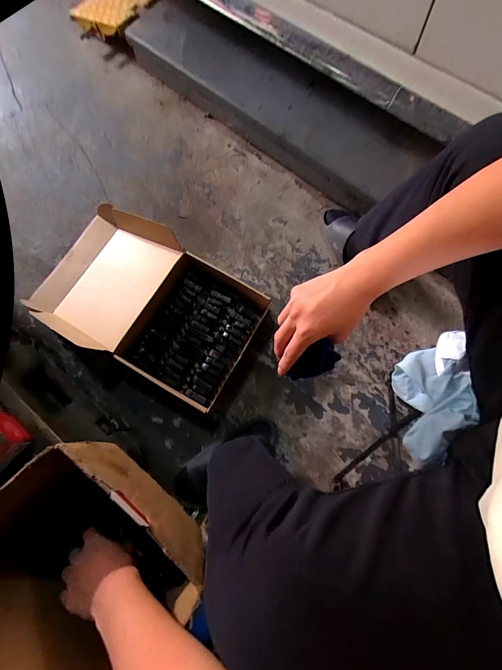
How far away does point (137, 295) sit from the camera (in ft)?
2.54

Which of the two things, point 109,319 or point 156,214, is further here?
point 156,214

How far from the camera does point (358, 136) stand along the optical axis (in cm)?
81.7

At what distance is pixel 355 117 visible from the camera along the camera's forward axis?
852mm

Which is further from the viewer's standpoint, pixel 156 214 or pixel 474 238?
pixel 156 214

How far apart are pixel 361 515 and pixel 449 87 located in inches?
33.68

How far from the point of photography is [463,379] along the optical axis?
0.42 metres

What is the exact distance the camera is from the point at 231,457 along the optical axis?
21.96 inches

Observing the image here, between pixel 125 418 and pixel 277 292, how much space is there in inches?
20.47

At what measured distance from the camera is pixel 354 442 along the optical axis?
740 millimetres

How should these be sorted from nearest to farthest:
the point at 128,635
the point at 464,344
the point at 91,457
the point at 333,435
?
the point at 128,635 < the point at 91,457 < the point at 464,344 < the point at 333,435

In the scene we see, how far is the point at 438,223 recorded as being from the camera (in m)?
0.29

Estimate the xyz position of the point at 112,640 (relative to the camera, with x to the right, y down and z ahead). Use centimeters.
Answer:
(-13.9, 30.7, 28.9)

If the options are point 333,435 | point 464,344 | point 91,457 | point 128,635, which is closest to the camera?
point 128,635

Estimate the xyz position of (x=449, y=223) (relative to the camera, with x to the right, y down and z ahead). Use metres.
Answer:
(0.198, -0.111, 0.287)

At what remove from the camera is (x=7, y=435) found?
0.50 metres

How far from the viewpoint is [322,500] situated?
306mm

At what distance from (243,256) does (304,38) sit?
564 millimetres

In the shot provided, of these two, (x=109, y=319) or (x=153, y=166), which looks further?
(x=153, y=166)

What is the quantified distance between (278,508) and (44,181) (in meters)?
1.15

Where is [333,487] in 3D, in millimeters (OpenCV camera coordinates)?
(201, 371, 700)

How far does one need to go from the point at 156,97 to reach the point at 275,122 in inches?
16.65

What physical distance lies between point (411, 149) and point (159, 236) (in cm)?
72.8
